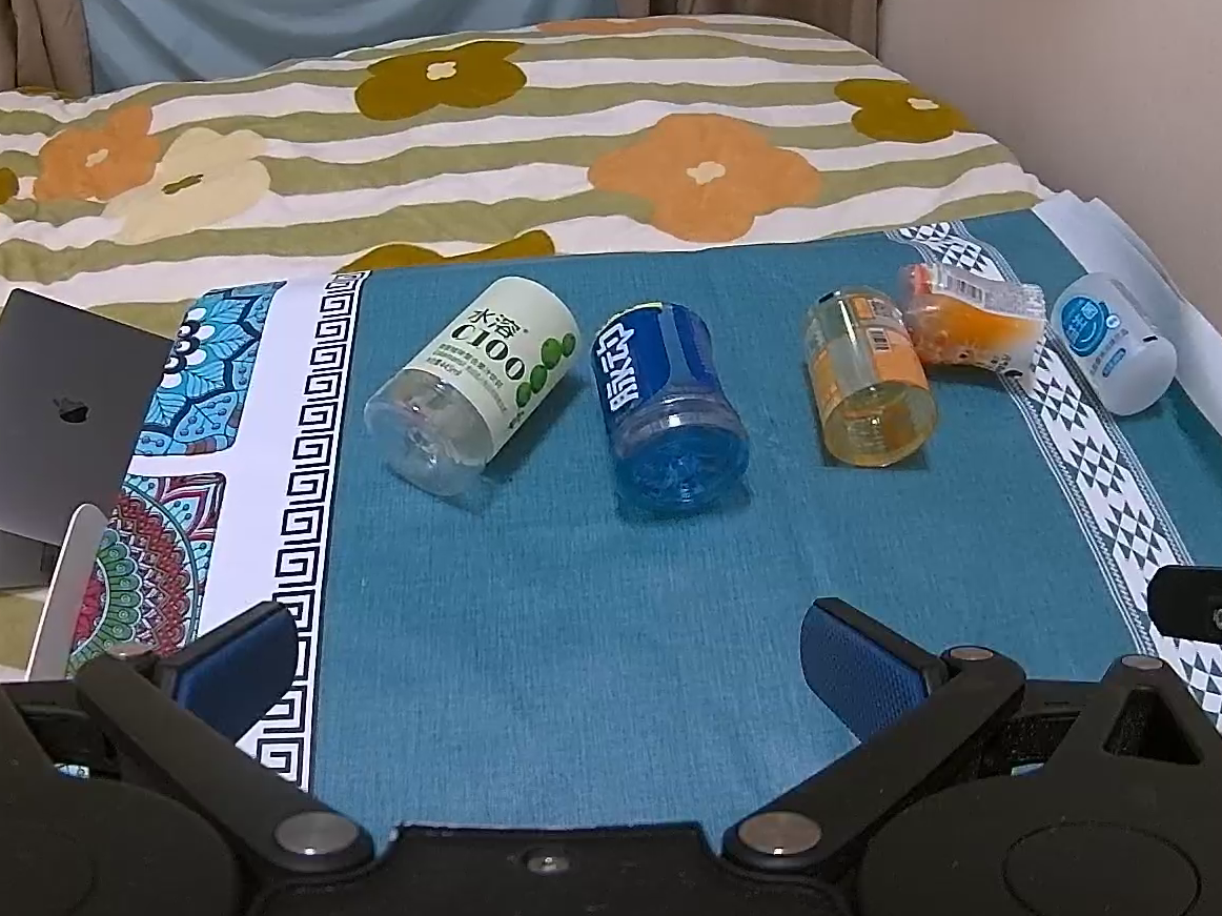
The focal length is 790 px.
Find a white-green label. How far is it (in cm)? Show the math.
Position in the image: (509, 347)
Endpoints: (461, 311), (547, 392)
Size in pixels = √((547 − 461)² + (392 − 311)²) = 118 px
Physical size ≈ 5.9 cm
Distance from the camera = focal length × physical size / size in pixels = 790 × 5.9 / 118 = 39.5 cm
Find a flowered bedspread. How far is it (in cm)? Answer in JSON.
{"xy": [655, 134], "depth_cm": 98.7}
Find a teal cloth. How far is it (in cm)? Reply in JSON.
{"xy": [538, 655], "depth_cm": 33.1}
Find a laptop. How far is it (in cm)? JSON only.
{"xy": [65, 385], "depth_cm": 65.0}
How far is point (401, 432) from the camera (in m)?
0.37
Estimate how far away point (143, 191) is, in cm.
100.2
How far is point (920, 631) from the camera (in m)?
0.32
